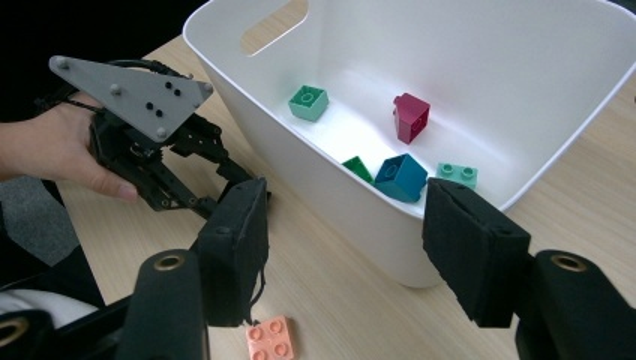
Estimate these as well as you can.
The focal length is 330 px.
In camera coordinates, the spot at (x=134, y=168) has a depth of 0.252m.
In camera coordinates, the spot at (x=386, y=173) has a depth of 0.297m.
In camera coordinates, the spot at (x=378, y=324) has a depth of 0.252m.
